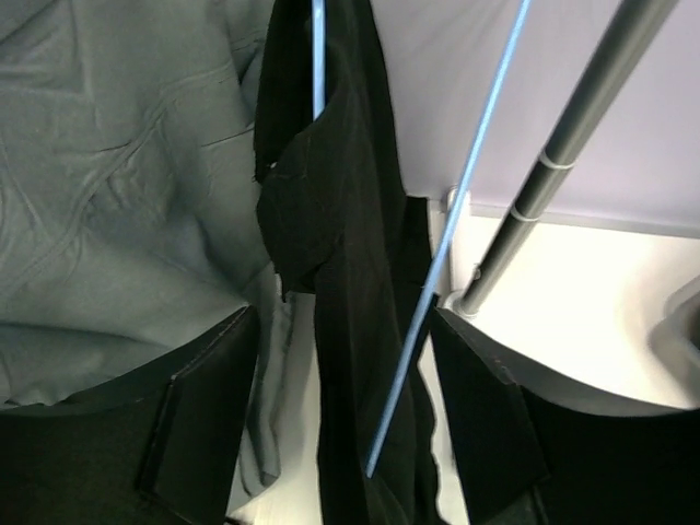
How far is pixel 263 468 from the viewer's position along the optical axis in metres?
0.41

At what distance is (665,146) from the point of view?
0.49 meters

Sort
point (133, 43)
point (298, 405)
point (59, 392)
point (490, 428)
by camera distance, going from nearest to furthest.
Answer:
point (490, 428), point (133, 43), point (59, 392), point (298, 405)

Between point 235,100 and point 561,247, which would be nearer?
point 235,100

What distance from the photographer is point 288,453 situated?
474 millimetres

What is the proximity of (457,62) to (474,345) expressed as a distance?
0.40 metres

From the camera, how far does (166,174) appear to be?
0.32 m

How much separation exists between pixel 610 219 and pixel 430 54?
1.262 ft

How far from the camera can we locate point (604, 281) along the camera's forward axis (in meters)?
0.57

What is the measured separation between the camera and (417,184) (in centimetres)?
61.1

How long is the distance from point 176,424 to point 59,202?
0.729 feet

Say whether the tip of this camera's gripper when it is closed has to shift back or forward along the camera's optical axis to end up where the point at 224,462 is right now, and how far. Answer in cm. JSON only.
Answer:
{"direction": "back", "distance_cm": 3.9}

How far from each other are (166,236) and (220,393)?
24.8cm

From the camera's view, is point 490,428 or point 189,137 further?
point 189,137

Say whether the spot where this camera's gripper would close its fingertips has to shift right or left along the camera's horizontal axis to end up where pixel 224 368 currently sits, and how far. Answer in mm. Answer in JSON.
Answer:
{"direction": "left", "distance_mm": 31}

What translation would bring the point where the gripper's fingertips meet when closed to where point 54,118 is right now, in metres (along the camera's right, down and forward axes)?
(-0.161, -0.100, 0.081)

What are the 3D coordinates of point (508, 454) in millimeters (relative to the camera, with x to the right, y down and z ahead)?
(30, 36, 81)

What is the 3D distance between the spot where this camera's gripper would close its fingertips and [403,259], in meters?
0.42

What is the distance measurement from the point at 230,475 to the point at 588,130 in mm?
238

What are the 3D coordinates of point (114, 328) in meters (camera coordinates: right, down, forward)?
(-0.180, 0.047, 0.321)

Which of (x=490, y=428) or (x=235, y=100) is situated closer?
(x=490, y=428)

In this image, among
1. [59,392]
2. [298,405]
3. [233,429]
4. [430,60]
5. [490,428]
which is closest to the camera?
[490,428]

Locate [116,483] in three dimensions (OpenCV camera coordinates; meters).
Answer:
(-0.035, 0.032, 0.062)

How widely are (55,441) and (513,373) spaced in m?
0.08

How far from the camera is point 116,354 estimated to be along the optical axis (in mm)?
332

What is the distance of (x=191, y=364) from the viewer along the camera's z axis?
0.305 feet

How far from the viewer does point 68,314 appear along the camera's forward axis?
28.0cm
